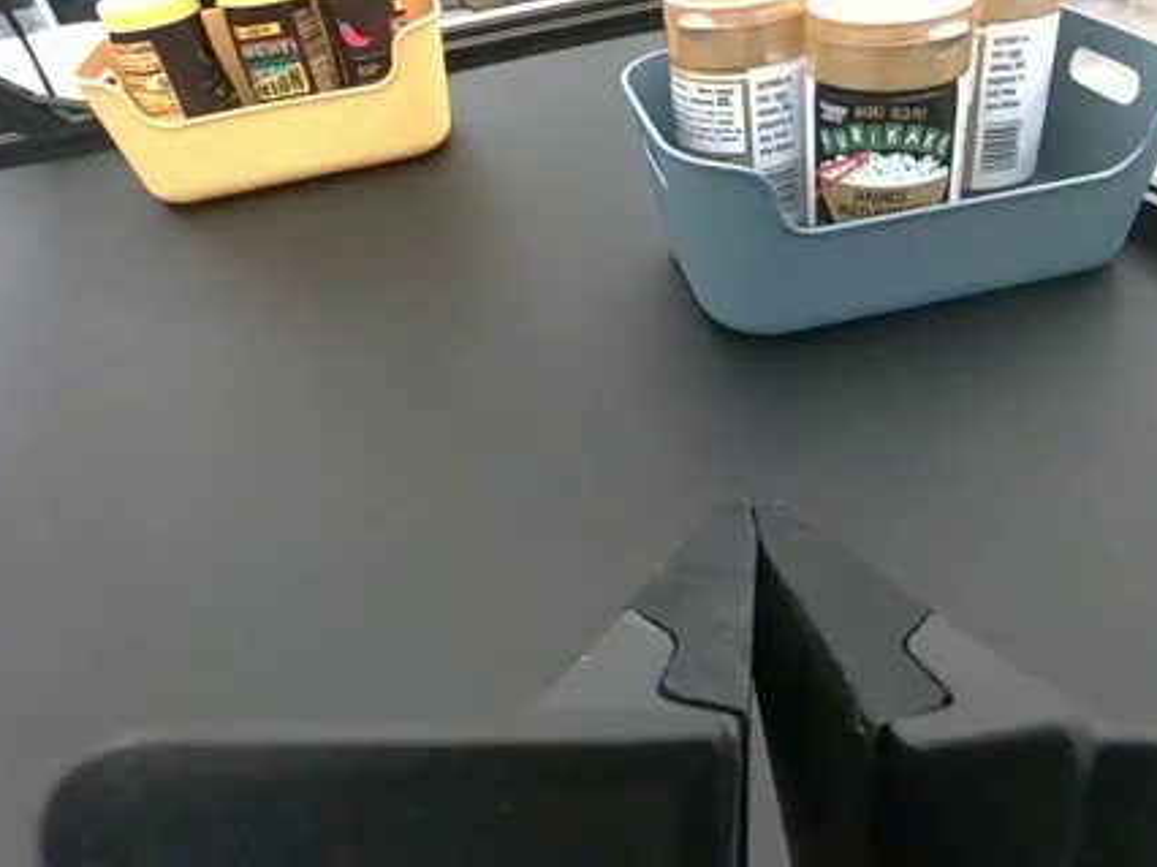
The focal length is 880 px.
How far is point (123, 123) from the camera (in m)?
0.47
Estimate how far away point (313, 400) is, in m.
0.34
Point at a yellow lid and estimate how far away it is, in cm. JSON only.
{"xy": [145, 1], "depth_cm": 46.4}
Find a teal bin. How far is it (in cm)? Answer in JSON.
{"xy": [780, 278], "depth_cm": 31.9}
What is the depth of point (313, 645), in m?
0.24
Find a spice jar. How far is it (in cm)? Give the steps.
Position in the image: (889, 23)
Edge pixels: (813, 100), (968, 100)
Apparent size = 968 - 813 = 155 px
True size ≈ 5.4 cm
Depth = focal length · true size / apparent size = 880 · 5.4 / 155 = 30.7 cm
